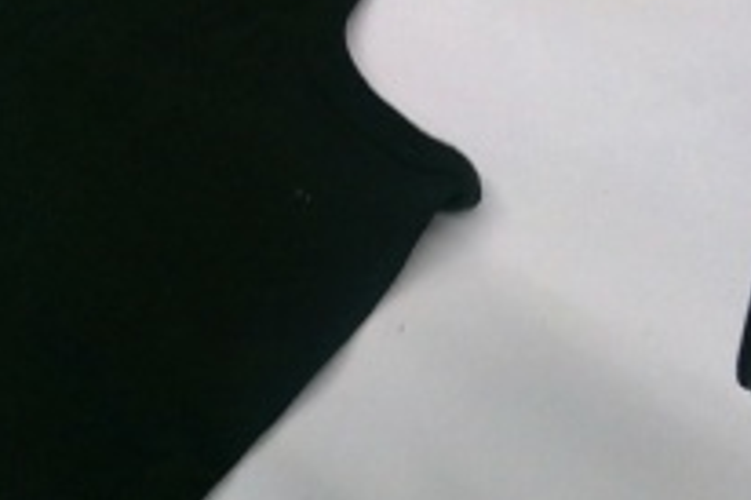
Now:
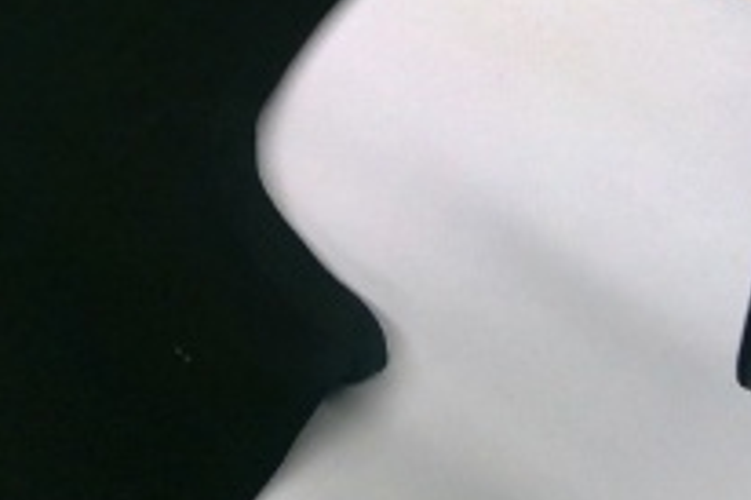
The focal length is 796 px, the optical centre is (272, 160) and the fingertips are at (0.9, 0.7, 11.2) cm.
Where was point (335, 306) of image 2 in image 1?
[433, 153]
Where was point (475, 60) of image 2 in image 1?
out of view
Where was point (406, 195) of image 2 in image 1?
[481, 78]
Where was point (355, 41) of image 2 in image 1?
out of view
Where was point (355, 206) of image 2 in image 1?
[438, 91]
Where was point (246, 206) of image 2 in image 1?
[343, 84]
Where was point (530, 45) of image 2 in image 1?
out of view
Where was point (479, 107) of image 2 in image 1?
[535, 16]
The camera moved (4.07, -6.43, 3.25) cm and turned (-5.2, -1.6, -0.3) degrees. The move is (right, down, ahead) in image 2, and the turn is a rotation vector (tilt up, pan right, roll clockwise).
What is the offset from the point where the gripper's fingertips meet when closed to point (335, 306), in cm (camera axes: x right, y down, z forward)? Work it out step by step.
Same point in image 1: (433, 153)
Lens distortion: small
With the camera's turn undone = (433, 153) rotated by (5.2, 1.6, 0.3) degrees = (457, 81)
Shift in y = 81 - 306 = -225 px
Pixels from centre = 81 - 160 = -79 px
Depth = (focal length * move down - pixels from centre * move ahead) / shift = (796 * (-6.43) - (-79) * 3.25) / (-225) = (-5118.28 - (-256.75)) / (-225) = -4861.53 / (-225) = 21.6 cm
Right of the camera = (x - centre x) * depth / focal length = (335 - 272) * 21.6 / 796 = 1.7 cm
Down from the camera = (y - centre y) * depth / focal length = (306 - 160) * 21.6 / 796 = 4.0 cm
Offset = (right, down, depth) - fingertips = (1.7, 4.0, 21.6) - (0.9, 0.7, 11.2) = (0.8, 3.3, 10.4) cm
If I closed now, would that point be between the fingertips? no
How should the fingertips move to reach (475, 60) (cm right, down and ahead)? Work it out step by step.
Same point in image 1: out of view, so can't triangulate
Estimated depth ≈ 27.5 cm
Right of the camera = (x - centre x) * depth / focal length = (475 - 272) * 27.5 / 796 = 7.0 cm
Down from the camera = (y - centre y) * depth / focal length = (60 - 160) * 27.5 / 796 = -3.5 cm
Offset = (right, down, depth) - fingertips = (7.0, -3.5, 27.5) - (0.9, 0.7, 11.2) = (6.1, -4.2, 16.3) cm
If I closed now, would that point be between the fingertips? no
